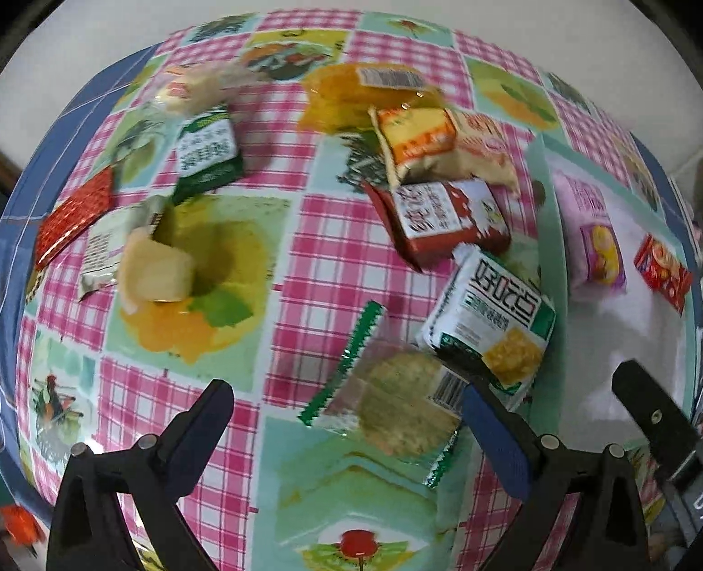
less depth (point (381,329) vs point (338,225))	Point (381,329)
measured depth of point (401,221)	5.3 inches
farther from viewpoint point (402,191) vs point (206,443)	Point (402,191)
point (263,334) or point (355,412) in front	Point (355,412)
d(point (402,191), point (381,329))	2.8 inches
